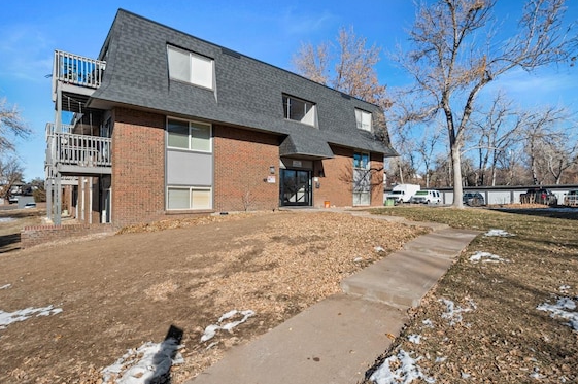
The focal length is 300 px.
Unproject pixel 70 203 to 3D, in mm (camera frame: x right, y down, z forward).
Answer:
(-17241, 886, 23889)

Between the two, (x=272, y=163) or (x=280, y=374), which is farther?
(x=272, y=163)

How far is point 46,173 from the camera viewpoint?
1570 centimetres

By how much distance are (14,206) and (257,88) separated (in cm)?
5480

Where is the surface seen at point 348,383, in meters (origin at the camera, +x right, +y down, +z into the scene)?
(0.49, 1.56, 2.48)

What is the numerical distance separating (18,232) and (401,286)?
1862cm

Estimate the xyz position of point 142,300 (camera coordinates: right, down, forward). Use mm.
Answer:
(-2134, 1577, 4424)

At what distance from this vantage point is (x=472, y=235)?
792 cm

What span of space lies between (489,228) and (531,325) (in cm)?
683

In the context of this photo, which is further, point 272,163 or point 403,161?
point 403,161

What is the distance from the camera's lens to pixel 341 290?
14.6ft

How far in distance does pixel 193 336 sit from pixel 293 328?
3.61 feet

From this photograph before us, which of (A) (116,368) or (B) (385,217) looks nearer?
(A) (116,368)

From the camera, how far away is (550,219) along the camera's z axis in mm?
11206

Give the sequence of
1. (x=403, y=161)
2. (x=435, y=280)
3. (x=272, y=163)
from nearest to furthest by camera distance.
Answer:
(x=435, y=280)
(x=272, y=163)
(x=403, y=161)

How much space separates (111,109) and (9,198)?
6875 cm

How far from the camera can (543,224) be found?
31.4 feet

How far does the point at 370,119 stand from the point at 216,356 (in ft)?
71.6

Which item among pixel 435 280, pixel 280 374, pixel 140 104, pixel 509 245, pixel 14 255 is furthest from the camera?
pixel 140 104

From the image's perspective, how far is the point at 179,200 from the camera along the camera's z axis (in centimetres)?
1246

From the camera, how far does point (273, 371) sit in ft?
8.76

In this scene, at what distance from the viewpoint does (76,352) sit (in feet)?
10.4

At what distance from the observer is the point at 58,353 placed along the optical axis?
3178 mm
